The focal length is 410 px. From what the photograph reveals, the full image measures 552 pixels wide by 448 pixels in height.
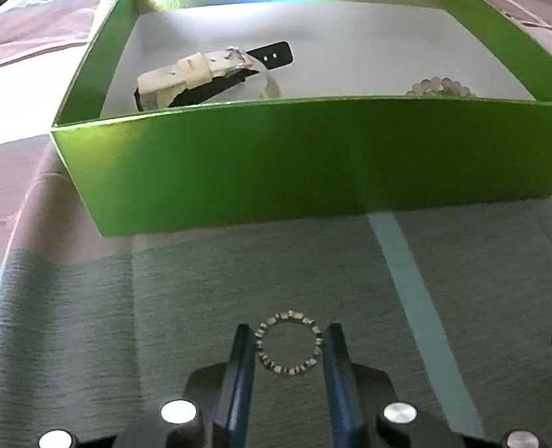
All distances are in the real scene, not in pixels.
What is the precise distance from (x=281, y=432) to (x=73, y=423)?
87 millimetres

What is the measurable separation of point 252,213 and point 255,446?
109 mm

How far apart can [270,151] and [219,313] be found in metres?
0.073

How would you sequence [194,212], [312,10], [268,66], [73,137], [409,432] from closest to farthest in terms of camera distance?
[409,432] < [73,137] < [194,212] < [268,66] < [312,10]

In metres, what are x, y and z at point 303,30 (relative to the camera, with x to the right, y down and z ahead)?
(0.023, -0.165, 0.320)

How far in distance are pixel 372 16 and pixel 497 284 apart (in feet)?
0.821

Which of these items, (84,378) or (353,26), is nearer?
(84,378)

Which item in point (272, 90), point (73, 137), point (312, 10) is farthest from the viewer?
point (312, 10)

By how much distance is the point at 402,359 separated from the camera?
161mm

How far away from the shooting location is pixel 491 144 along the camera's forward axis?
179 millimetres

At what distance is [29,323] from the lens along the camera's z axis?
15.9cm

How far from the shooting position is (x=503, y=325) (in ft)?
0.555

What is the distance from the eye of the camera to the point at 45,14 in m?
0.419

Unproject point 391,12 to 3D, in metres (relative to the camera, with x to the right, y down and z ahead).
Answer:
(0.100, -0.186, 0.314)

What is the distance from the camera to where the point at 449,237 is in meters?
0.202

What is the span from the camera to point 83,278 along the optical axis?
184 mm

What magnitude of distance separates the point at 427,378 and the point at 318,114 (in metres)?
0.118

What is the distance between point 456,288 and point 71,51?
1.263ft

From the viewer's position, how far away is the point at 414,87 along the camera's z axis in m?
0.269

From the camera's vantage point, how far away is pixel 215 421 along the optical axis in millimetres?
76

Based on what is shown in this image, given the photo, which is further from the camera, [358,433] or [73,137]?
[73,137]

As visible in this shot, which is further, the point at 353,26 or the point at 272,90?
the point at 353,26

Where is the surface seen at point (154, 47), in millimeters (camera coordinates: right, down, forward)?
(-103, -149, 309)
